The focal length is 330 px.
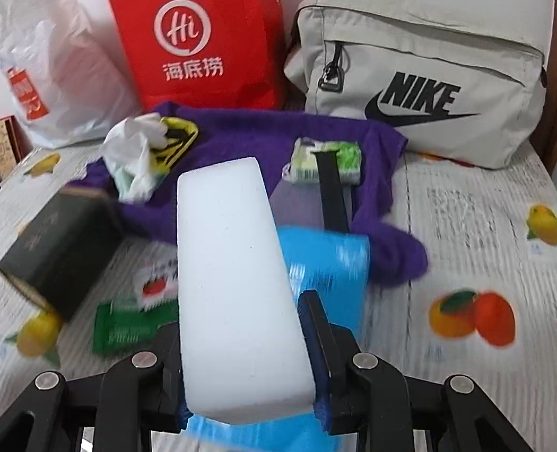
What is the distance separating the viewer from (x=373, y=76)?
13.50 inches

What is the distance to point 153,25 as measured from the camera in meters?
0.374

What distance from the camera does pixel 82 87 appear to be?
0.406 meters

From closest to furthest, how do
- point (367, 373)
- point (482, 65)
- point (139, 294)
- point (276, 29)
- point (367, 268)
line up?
point (367, 373) → point (367, 268) → point (139, 294) → point (482, 65) → point (276, 29)

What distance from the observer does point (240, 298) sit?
81 millimetres

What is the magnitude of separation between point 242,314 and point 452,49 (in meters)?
0.392

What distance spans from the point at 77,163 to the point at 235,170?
46.2 centimetres

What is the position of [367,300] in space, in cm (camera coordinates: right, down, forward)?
(7.2, 6.0, 25.2)

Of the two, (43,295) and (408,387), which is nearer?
(408,387)

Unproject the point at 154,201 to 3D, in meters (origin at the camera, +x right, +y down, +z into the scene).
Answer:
(-0.137, -0.027, 0.345)

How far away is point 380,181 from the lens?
30.7 centimetres

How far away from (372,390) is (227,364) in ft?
0.112

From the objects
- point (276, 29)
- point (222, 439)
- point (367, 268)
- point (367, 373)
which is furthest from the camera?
point (276, 29)

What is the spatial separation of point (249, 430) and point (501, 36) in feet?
1.491

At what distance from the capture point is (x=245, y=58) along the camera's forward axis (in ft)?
1.302

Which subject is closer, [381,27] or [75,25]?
[381,27]

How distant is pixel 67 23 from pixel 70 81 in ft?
0.316

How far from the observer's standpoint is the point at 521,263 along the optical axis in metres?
0.256

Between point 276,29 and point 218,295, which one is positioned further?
point 276,29

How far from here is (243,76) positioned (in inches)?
16.43

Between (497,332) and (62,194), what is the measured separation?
1.403 ft

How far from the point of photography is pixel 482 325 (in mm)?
221

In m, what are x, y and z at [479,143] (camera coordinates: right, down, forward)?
(0.251, -0.098, 0.340)
